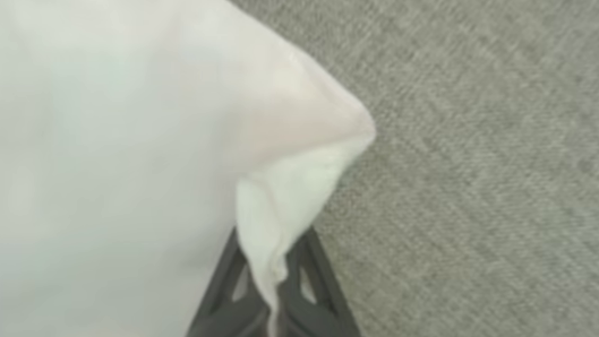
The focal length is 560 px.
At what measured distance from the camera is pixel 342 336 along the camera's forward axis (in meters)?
0.074

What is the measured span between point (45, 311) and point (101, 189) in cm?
2.3

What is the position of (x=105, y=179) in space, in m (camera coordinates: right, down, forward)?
(-0.034, 0.002, 0.095)

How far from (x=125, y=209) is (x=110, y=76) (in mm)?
24

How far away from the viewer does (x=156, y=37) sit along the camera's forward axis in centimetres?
9.9

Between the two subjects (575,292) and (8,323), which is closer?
(8,323)

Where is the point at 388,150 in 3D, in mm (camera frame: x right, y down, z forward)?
(17, -3, 112)

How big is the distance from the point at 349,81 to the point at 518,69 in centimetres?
3.6

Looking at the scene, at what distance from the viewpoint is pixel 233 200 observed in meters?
0.099

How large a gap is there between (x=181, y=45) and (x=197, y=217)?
3.1cm

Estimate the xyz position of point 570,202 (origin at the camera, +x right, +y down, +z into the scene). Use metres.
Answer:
(0.055, 0.007, 0.119)

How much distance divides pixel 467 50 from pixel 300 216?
0.051 m

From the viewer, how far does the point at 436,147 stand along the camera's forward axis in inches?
4.48

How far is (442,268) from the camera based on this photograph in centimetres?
11.4

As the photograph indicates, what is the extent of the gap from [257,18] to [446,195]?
51 mm

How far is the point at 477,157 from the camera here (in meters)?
0.115

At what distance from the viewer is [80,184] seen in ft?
0.309

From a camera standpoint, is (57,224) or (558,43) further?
(558,43)

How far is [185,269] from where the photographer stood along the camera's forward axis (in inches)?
3.81

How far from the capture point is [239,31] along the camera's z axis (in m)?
0.103
